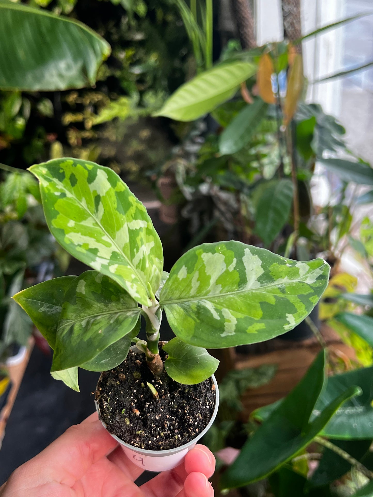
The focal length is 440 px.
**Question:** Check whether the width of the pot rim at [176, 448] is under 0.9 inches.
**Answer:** No.

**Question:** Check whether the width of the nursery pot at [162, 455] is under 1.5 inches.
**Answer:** No.

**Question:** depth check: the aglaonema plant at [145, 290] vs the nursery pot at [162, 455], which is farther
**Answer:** The nursery pot.

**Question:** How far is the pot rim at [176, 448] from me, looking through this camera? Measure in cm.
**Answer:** 22.0 centimetres, roughly.

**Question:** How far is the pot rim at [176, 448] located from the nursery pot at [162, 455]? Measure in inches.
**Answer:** Close to 0.4 inches.

